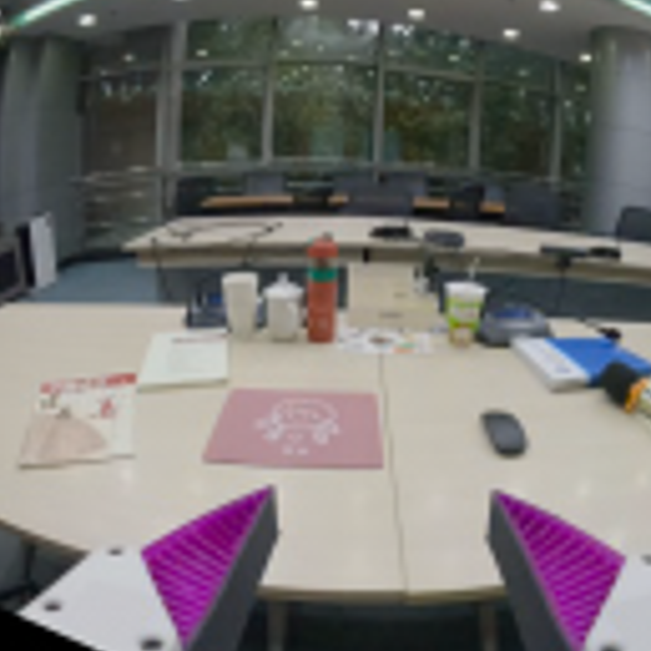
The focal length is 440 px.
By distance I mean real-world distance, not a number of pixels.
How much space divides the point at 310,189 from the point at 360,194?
1.247 ft

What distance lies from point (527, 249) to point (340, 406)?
1.714 m

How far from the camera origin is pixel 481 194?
3184 mm

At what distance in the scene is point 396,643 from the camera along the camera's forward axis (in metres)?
1.042

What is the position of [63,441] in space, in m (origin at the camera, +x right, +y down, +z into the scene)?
(-0.437, 0.184, 0.609)

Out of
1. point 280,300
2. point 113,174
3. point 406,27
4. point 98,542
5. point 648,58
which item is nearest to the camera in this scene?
point 98,542

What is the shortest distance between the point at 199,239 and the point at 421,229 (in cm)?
117.8

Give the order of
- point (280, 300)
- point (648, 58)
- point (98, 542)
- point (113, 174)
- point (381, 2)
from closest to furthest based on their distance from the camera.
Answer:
point (98, 542), point (280, 300), point (648, 58), point (381, 2), point (113, 174)

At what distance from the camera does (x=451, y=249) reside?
1.982m

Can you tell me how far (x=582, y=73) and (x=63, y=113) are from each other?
690.7 centimetres

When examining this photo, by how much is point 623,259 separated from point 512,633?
77.05 inches

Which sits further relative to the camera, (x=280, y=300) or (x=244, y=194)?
(x=244, y=194)

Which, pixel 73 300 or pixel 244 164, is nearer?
pixel 73 300

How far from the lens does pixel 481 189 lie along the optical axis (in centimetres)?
316.5

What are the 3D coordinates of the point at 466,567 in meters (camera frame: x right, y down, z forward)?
(0.148, 0.268, 0.415)

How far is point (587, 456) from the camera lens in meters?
0.573

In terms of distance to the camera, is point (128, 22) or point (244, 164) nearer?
point (128, 22)

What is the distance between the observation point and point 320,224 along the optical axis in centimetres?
253.3

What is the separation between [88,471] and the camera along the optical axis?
55.8 cm

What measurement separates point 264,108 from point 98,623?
18.649ft

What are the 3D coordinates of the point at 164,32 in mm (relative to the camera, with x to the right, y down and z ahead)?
(-2144, -3586, 4287)

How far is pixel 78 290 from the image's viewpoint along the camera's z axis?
3842mm

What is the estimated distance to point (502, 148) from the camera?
522.8 centimetres
